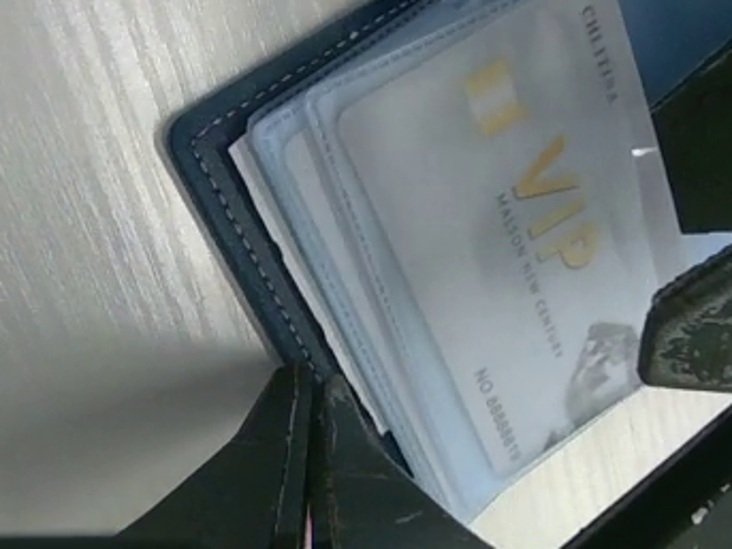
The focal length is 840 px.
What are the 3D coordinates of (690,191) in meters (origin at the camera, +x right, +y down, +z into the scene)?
(0.064, -0.016, 0.169)

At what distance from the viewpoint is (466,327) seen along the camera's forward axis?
0.161m

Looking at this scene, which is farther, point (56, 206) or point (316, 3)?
point (316, 3)

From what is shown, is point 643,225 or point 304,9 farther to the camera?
point 643,225

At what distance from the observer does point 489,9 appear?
0.151 metres

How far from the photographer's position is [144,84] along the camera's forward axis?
129 mm

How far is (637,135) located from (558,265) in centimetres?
3.0

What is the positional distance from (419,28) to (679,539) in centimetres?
16.2

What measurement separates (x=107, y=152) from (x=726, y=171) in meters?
0.117

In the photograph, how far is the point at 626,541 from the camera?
0.732 feet

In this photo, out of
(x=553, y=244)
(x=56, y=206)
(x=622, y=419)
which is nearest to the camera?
(x=56, y=206)

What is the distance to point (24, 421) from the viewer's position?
0.125m

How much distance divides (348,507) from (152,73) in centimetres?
7.7

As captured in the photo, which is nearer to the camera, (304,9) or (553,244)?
(304,9)

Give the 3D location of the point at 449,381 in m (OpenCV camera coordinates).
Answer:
(0.016, 0.021, 0.163)

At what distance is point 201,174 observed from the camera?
136mm

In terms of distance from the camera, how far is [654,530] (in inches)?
9.03

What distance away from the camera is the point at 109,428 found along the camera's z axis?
134 millimetres

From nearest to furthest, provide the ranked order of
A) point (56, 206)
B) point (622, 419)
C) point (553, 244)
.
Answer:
1. point (56, 206)
2. point (553, 244)
3. point (622, 419)

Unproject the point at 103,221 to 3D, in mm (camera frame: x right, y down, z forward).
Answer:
(-41, -8, 128)

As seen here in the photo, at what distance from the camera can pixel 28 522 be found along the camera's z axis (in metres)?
0.128

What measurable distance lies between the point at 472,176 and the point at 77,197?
0.070 m
